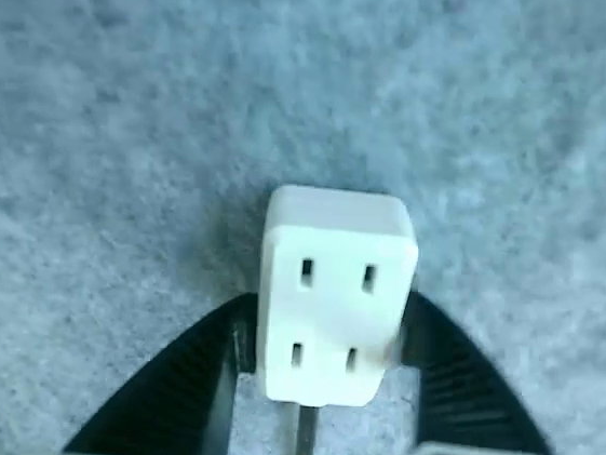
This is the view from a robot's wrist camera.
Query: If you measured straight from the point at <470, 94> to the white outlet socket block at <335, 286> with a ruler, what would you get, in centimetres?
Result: 4.6 centimetres
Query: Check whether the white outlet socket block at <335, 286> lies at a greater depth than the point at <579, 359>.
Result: No
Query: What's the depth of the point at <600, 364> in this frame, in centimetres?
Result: 12.6 centimetres
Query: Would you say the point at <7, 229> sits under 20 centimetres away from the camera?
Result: Yes
